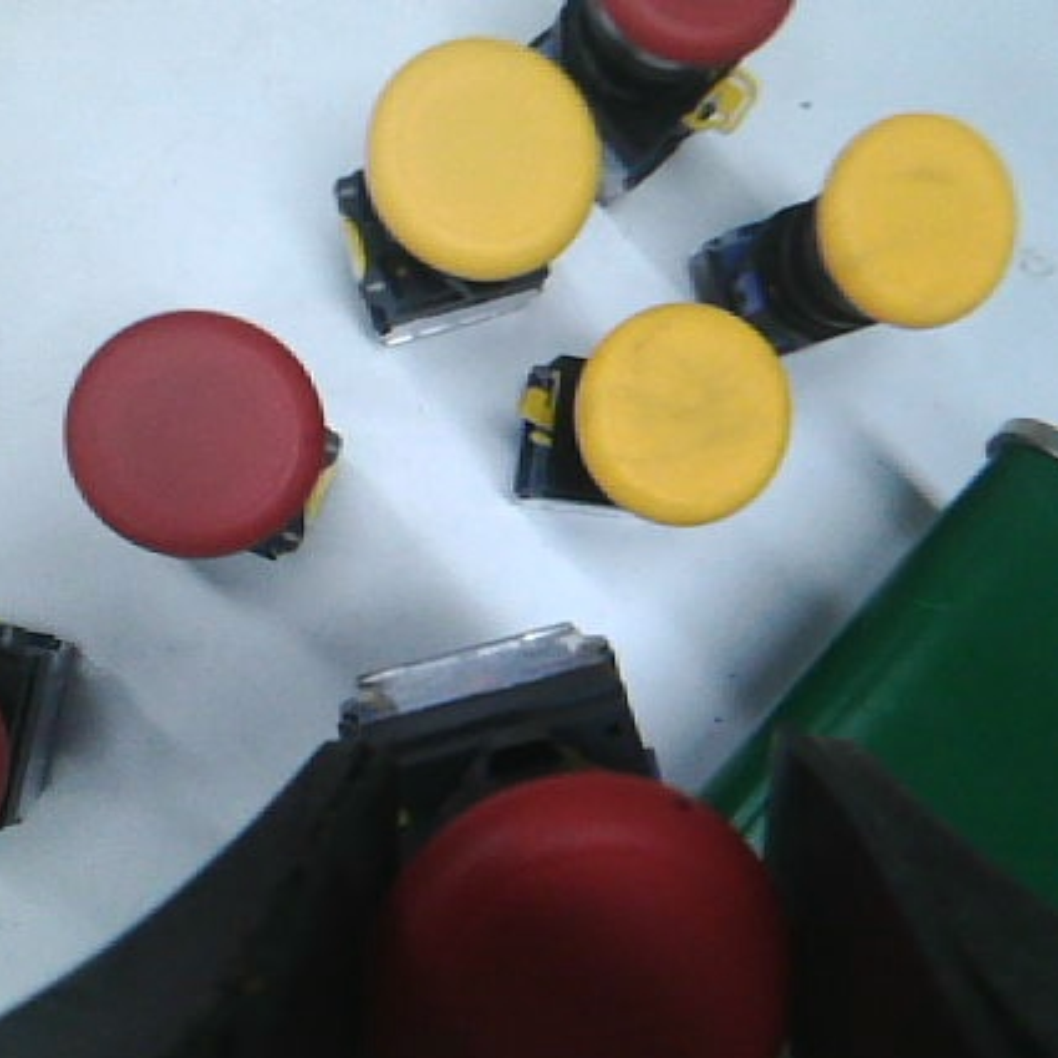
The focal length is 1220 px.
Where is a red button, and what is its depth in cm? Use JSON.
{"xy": [578, 959], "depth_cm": 10.0}
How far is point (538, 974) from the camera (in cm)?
10.0
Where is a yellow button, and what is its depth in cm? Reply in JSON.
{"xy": [484, 155], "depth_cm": 19.8}
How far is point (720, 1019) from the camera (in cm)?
10.1
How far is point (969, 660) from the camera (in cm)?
22.3
